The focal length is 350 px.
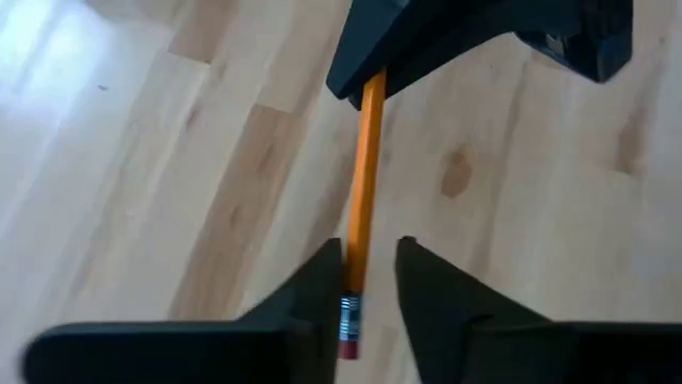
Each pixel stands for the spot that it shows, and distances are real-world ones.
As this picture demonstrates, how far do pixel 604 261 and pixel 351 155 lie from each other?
0.575 ft

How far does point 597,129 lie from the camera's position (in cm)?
23.2

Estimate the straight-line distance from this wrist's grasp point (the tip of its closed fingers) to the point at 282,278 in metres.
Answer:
0.128

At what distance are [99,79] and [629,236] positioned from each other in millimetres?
384

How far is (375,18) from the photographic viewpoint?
3.69 inches

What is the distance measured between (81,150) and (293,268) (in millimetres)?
176

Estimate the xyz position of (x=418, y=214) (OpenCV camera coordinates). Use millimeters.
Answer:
(49, 13, 227)

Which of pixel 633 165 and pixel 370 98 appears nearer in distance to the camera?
pixel 370 98

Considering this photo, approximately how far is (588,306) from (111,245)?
1.020ft

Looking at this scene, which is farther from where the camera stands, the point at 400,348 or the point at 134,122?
the point at 134,122

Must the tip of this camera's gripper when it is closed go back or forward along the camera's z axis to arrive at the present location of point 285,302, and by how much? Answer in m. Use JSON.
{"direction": "back", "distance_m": 0.044}

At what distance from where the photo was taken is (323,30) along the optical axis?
0.843 feet

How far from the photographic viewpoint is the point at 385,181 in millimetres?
232

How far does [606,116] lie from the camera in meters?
0.233

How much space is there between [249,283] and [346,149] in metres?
0.109

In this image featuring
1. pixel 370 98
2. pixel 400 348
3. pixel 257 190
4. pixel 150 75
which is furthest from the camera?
pixel 150 75

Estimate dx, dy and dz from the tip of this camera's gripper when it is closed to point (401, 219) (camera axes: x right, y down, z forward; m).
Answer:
(0.028, -0.003, 0.117)

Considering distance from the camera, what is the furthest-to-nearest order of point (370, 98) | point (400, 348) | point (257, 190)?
point (257, 190) > point (400, 348) > point (370, 98)

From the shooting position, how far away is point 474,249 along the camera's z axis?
221 mm

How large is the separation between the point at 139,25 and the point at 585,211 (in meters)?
0.349

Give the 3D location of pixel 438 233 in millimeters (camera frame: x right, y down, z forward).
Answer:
(61, 25, 224)

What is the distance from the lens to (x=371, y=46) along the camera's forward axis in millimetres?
95

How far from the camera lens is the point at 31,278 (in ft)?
0.754

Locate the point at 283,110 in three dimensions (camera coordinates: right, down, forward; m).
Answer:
(-0.042, -0.060, 0.246)

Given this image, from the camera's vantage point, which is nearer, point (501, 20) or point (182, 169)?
point (501, 20)

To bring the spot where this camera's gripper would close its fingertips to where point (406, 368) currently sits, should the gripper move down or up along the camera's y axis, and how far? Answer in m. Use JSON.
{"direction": "down", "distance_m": 0.086}

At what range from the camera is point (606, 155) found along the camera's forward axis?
8.98 inches
